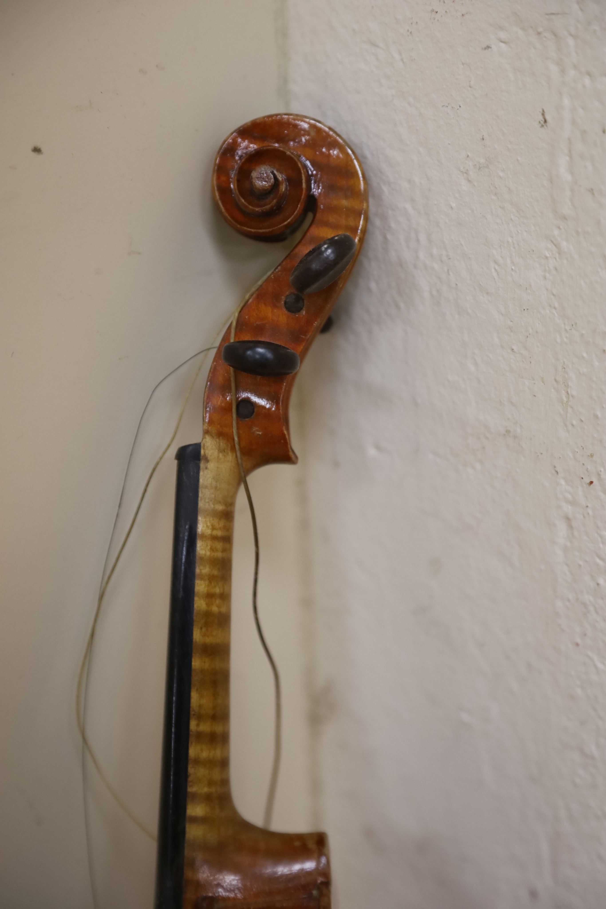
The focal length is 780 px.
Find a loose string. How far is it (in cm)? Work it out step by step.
Location: (112, 571)
Edge pixels: (93, 898), (266, 275)
Size in pixels = √((266 - 93)² + (898 - 275)²) = 647 px
Real size ≈ 22.2 cm
Distance = focal length × real size / size in pixels = 780 × 22.2 / 647 = 26.8 cm
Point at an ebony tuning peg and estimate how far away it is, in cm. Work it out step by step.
Location: (261, 357)
Edge pixels: (223, 353), (300, 362)
Size in pixels = √((300 - 223)² + (362 - 353)²) = 78 px
Real size ≈ 2.3 cm
Distance = focal length × real size / size in pixels = 780 × 2.3 / 78 = 23.0 cm
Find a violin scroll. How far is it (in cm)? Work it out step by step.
Location: (305, 275)
Edge pixels: (253, 468), (305, 119)
Size in pixels = √((305 - 253)² + (468 - 119)²) = 353 px
Real size ≈ 11.4 cm
Distance = focal length × real size / size in pixels = 780 × 11.4 / 353 = 25.2 cm
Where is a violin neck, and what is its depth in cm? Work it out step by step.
Location: (212, 642)
Edge pixels: (198, 838), (217, 440)
Size in pixels = √((217 - 198)² + (838 - 440)²) = 398 px
Real size ≈ 11.9 cm
Distance = focal length × real size / size in pixels = 780 × 11.9 / 398 = 23.3 cm
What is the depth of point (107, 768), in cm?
26.8
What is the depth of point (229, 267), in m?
0.282
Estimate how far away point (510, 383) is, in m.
0.256
